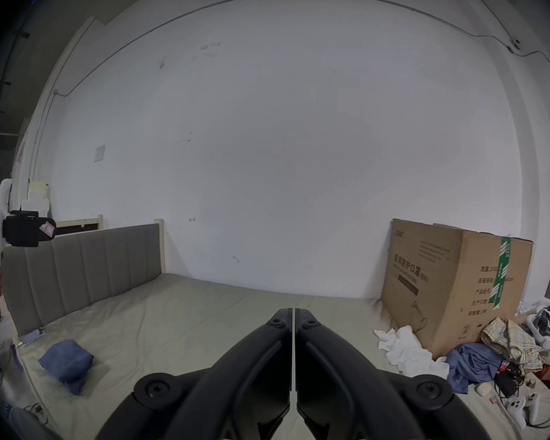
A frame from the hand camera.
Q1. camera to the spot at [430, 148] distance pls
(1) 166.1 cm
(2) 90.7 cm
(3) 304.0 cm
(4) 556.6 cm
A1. 2

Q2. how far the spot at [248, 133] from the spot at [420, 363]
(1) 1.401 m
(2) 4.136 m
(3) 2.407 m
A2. 1

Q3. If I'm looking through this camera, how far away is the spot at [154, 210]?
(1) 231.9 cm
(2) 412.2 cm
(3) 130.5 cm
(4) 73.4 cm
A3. 3

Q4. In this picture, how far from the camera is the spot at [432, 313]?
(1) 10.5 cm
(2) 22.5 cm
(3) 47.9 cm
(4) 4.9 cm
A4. 3

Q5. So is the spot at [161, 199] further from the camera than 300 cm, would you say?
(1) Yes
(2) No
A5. 2

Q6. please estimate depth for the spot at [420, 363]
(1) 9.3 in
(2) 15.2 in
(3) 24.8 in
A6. 2

